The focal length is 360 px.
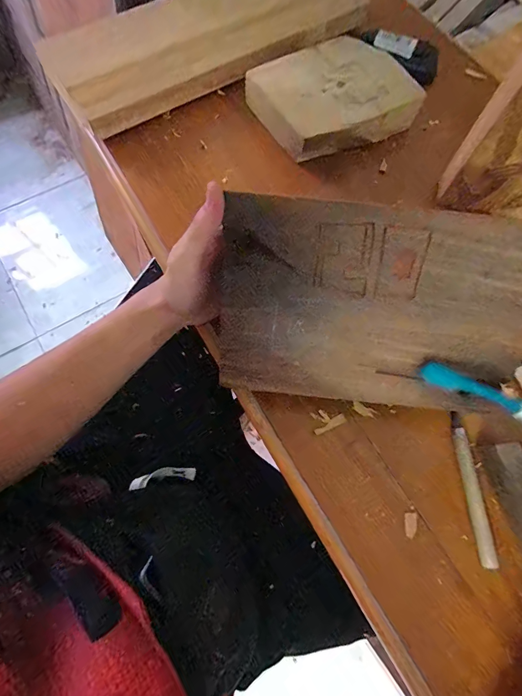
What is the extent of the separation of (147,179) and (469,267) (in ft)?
1.35

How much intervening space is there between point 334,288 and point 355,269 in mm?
19

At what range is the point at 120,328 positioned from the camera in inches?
12.19

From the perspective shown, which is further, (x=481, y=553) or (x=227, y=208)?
(x=481, y=553)

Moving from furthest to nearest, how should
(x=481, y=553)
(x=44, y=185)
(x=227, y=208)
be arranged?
(x=44, y=185) > (x=481, y=553) > (x=227, y=208)

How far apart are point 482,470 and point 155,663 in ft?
0.95

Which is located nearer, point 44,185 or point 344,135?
point 344,135

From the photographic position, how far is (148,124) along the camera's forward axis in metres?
0.42

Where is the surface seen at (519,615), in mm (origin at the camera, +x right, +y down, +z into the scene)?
(193, 200, 269)

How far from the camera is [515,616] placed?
0.887ft

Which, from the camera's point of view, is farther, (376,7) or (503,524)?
(376,7)

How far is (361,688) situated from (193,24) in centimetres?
115.5

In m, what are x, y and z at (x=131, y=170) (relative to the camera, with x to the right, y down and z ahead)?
(-0.163, -0.225, 0.455)

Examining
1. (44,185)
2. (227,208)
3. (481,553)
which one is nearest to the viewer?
(227,208)

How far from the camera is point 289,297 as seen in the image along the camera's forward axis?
25.4 cm

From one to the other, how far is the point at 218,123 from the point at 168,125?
65mm

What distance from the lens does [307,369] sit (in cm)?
27.4

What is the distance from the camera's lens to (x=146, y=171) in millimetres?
466

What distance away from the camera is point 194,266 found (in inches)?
10.39

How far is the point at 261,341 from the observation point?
267 millimetres

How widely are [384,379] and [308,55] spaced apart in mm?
377

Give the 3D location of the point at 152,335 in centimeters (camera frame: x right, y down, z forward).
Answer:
(-9.5, -1.1, 31.5)

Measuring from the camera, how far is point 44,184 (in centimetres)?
122.3
